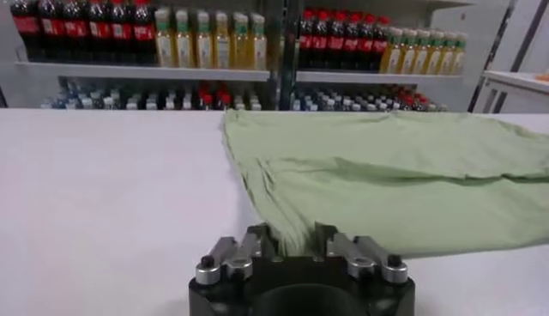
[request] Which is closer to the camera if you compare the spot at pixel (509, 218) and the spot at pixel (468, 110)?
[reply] the spot at pixel (509, 218)
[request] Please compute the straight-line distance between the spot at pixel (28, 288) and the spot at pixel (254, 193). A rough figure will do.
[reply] 18 centimetres
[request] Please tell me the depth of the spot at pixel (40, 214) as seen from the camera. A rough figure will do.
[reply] 24 centimetres
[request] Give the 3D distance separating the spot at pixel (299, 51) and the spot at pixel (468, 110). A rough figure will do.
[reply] 91 centimetres
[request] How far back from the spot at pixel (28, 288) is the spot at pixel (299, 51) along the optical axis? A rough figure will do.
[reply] 100 centimetres
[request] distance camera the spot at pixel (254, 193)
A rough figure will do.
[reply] 28 centimetres
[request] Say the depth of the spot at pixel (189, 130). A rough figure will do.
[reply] 41 centimetres
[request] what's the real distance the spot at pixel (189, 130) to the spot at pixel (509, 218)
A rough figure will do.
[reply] 40 centimetres
